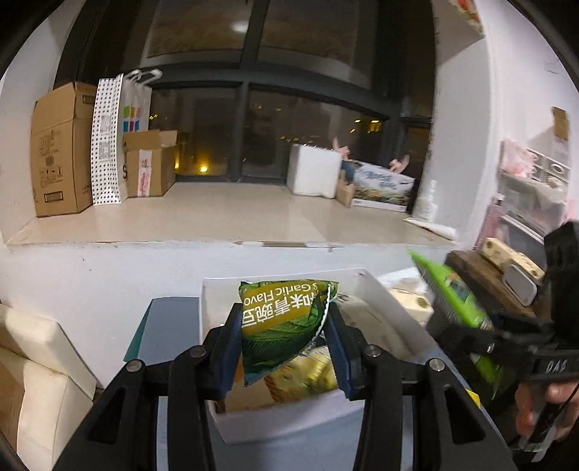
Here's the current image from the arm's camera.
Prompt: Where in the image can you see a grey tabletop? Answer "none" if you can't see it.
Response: (170, 326)

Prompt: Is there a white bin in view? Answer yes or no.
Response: Yes.

